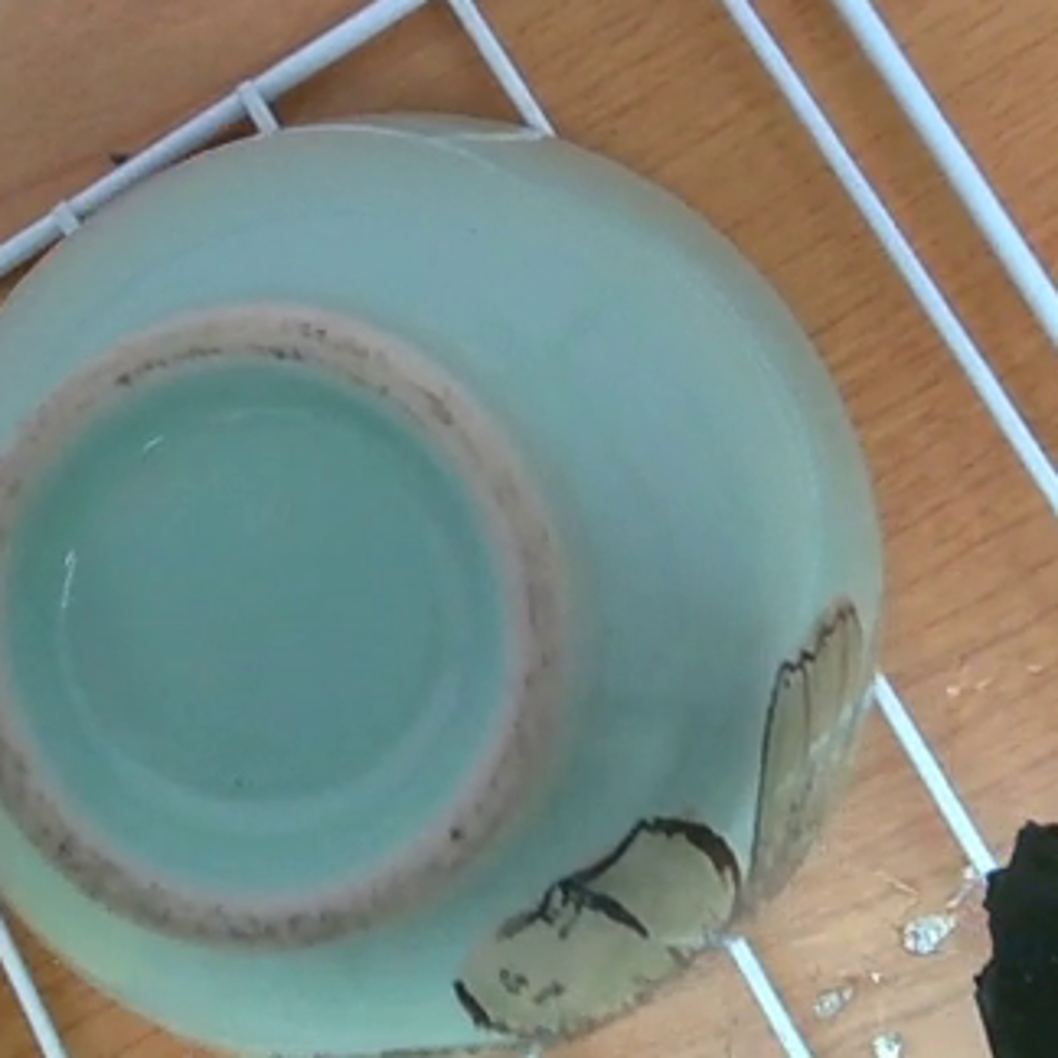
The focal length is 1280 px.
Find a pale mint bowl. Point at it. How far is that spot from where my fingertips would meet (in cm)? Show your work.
Where the fingertips would meet: at (379, 908), depth: about 9.5 cm
Pale mint bowl: at (396, 537), depth: about 10.7 cm
Forward = object depth - fingertip depth = 10.7 - 9.5 = 1.2 cm
Right of the fingertips: about 0.2 cm
Down from the fingertips: about -2.7 cm
Straight-line distance = sqrt(forward^2 + right^2 + down^2) = sqrt(1.2^2 + 0.2^2 + (-2.7)^2) = 3.0 cm
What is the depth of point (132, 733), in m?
0.112
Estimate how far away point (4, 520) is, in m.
0.110
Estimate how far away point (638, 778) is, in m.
0.103
